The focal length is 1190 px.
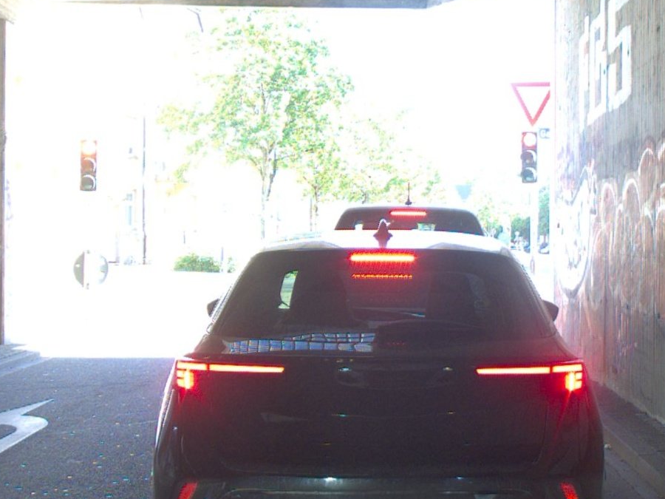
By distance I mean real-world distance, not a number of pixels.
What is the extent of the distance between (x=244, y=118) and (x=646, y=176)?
46177 millimetres

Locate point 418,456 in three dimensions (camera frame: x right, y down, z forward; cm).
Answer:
(31, 70, 425)

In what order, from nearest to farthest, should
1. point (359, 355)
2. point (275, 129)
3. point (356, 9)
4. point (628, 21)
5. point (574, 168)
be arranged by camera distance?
1. point (359, 355)
2. point (628, 21)
3. point (574, 168)
4. point (356, 9)
5. point (275, 129)

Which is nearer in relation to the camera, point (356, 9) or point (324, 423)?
point (324, 423)

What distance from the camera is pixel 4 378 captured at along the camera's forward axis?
13027 mm

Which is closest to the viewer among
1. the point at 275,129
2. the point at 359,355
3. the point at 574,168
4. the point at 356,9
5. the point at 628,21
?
the point at 359,355

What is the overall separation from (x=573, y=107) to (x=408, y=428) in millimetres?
10630

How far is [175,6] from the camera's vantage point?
58.2 feet

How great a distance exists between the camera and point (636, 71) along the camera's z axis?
10518mm

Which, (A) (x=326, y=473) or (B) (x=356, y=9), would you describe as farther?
(B) (x=356, y=9)

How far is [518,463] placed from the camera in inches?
167

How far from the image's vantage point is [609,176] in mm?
11793

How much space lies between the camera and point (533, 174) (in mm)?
19247

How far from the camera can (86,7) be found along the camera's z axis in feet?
58.4

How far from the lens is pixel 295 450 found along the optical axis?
14.1 feet

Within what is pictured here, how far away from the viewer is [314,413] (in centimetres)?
431

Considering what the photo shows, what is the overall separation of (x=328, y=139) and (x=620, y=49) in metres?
48.8

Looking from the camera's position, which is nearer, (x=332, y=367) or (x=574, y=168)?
(x=332, y=367)

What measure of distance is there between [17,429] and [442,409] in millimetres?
6082

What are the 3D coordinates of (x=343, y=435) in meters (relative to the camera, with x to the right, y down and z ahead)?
(0.04, 0.63, 4.25)

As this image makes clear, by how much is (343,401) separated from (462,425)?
0.45 m

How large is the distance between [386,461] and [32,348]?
11.9 metres

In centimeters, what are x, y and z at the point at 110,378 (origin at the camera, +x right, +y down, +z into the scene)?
(-236, 131, 1304)
